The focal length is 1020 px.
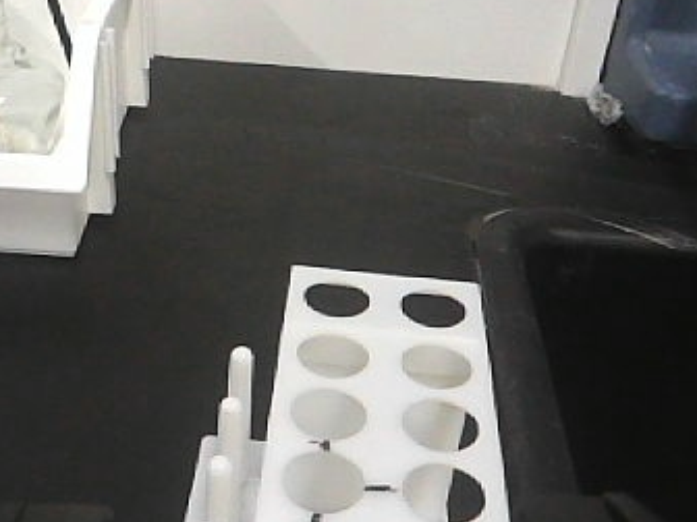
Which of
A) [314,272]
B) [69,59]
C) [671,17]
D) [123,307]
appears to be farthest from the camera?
[671,17]

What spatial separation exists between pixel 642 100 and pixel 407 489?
1.485 feet

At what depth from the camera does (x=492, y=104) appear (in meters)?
0.733

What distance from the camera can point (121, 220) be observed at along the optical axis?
565mm

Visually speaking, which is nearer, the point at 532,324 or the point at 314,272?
the point at 314,272

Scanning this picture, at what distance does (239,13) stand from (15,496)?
441 millimetres

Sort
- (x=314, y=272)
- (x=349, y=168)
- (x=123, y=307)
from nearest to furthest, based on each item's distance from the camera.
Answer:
(x=314, y=272) < (x=123, y=307) < (x=349, y=168)

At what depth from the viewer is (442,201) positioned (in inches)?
24.17

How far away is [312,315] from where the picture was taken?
1.142ft

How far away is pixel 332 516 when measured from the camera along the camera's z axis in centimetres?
27.5

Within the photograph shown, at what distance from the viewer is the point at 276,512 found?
274mm

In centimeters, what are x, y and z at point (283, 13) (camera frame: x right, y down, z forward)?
(-4.7, -17.7, 74.1)

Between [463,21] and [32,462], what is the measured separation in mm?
469

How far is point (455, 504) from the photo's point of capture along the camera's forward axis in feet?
0.975

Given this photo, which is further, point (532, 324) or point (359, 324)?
point (532, 324)

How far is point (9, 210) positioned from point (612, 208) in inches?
13.71

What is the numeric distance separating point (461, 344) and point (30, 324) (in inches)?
9.28

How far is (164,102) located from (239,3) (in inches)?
3.96

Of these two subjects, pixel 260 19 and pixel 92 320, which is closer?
pixel 92 320

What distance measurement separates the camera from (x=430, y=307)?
0.372 m

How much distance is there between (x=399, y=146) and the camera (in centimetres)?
66.8

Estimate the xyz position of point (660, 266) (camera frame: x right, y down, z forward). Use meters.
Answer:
(0.180, 0.003, 0.602)

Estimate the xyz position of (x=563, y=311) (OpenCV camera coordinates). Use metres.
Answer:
(0.128, 0.031, 0.619)
